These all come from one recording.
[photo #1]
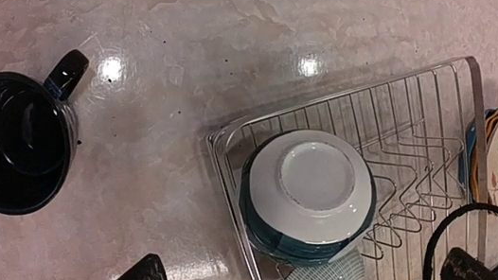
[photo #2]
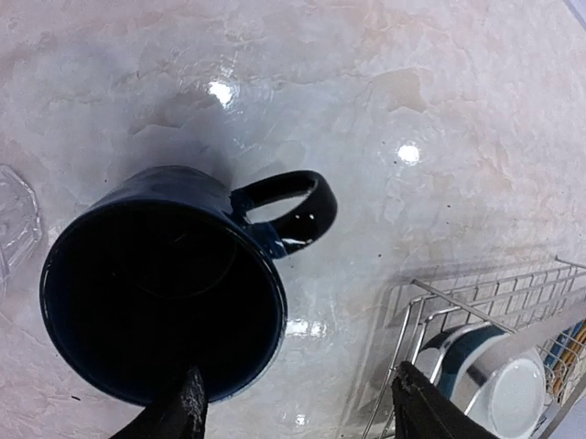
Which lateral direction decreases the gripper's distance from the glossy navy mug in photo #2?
left
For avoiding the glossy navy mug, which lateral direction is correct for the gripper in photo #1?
right
